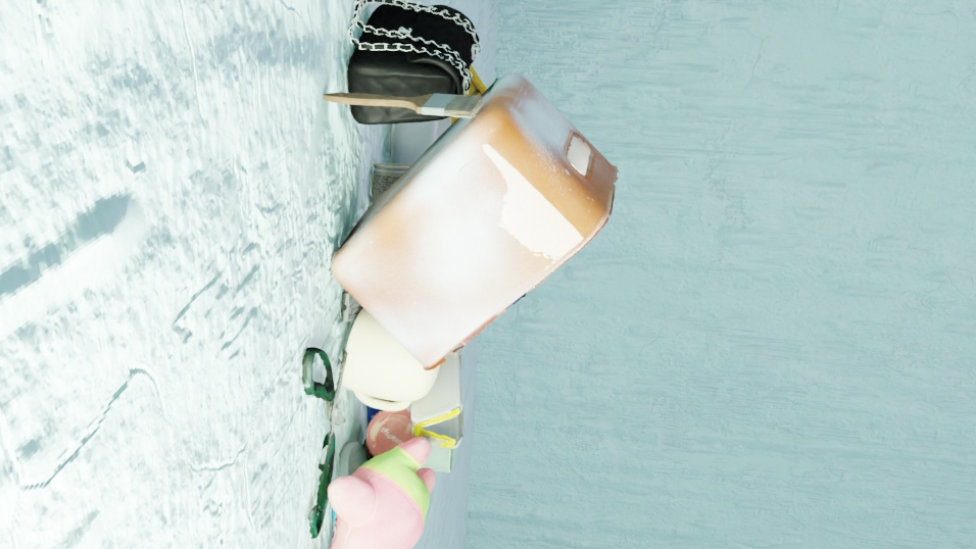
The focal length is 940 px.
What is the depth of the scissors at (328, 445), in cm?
93.9
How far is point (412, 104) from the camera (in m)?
0.83
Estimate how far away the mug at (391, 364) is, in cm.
106.2
